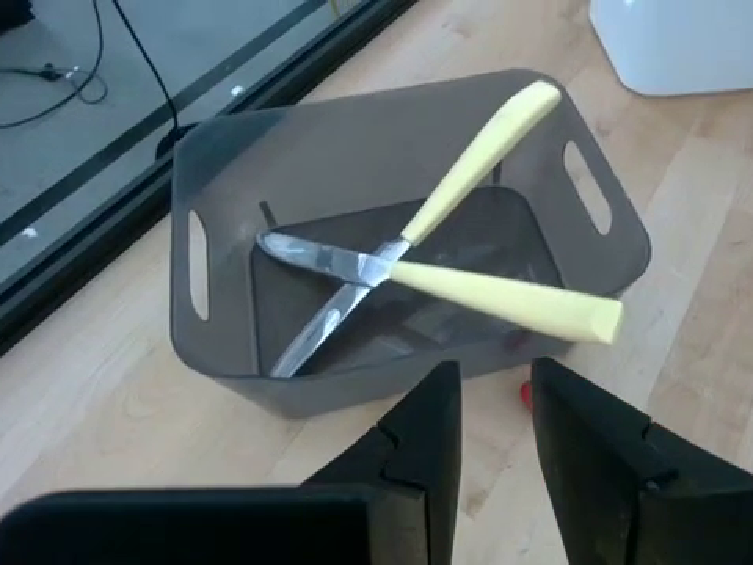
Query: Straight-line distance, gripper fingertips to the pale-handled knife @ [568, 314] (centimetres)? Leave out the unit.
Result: 10.1
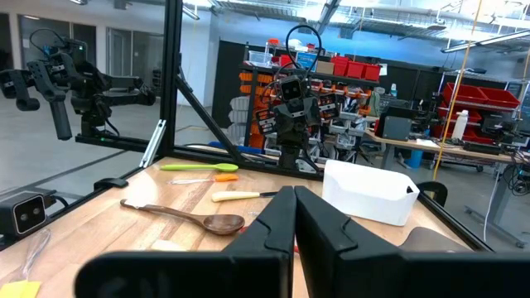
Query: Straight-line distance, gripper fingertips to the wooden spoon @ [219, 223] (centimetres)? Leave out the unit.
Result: 36.5
